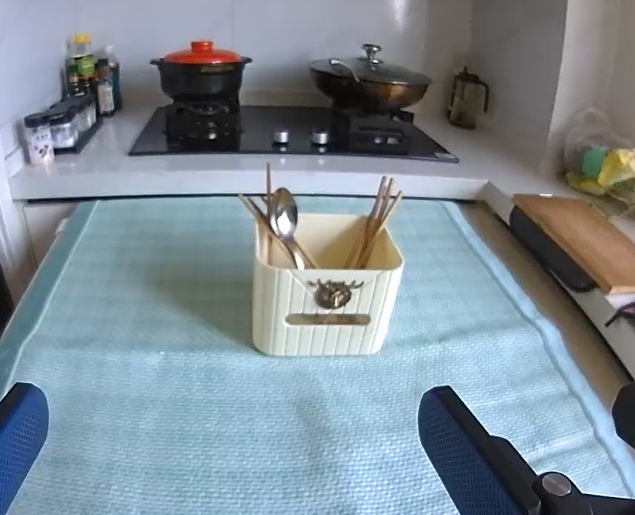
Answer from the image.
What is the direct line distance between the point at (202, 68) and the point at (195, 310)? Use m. Roughly 0.632 m in a straight line.
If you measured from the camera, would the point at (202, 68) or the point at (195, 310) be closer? That's the point at (195, 310).
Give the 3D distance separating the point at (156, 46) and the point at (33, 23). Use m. Looks like 0.438 m.
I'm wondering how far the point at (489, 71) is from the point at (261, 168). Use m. Estimated: 0.867 m.
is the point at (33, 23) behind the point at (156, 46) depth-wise No
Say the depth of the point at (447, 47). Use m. 1.338 m from the camera.
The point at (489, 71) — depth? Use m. Maybe 1.241 m.
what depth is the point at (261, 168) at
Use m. 0.861 m from the camera.
